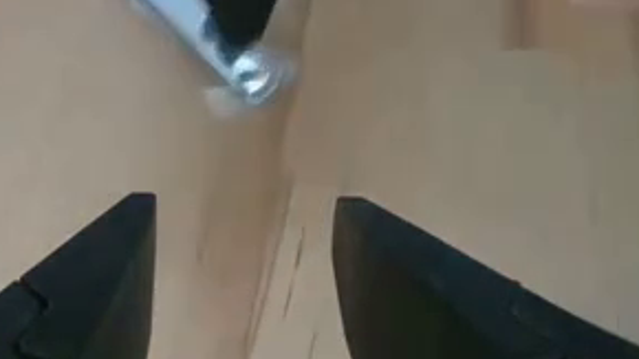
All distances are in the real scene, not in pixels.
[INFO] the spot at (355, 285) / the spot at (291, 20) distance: 17.7 centimeters
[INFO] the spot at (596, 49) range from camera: 26.5 centimeters
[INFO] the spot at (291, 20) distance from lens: 25.9 centimeters
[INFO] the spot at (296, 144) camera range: 23.3 centimeters
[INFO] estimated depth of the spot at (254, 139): 23.3 centimeters
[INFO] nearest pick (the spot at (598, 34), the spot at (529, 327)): The spot at (529, 327)
